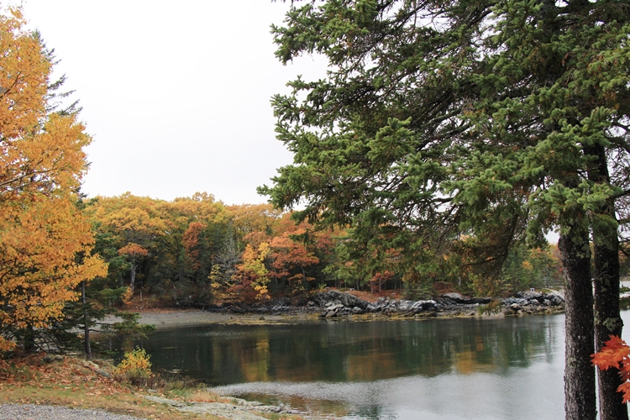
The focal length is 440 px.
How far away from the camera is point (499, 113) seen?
4914 millimetres

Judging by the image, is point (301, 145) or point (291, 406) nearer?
point (301, 145)

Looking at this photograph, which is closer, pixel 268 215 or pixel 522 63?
pixel 522 63

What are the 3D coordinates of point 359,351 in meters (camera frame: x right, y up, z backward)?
(2.50, -7.89, -24.70)

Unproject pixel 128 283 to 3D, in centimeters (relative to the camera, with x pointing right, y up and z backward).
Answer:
(-2326, -915, -5516)

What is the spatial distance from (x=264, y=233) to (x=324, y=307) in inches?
442

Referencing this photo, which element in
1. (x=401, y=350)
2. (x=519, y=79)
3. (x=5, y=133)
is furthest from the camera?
(x=401, y=350)

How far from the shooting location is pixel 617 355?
4523 millimetres

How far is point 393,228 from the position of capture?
600 centimetres

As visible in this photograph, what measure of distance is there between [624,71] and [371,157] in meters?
2.70

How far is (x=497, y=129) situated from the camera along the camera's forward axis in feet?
16.5

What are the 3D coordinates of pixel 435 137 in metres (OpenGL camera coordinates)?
(1.70, 1.03, -6.26)

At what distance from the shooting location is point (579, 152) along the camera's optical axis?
450cm

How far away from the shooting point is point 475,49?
5938mm

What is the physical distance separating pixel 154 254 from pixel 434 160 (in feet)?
177

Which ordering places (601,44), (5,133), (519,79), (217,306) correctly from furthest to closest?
(217,306)
(5,133)
(519,79)
(601,44)

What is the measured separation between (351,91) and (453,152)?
1.98 meters

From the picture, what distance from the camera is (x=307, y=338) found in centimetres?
3064

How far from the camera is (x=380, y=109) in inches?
277

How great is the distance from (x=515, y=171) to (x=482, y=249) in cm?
332

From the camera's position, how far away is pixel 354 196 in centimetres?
602

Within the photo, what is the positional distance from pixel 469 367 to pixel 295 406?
8900 mm
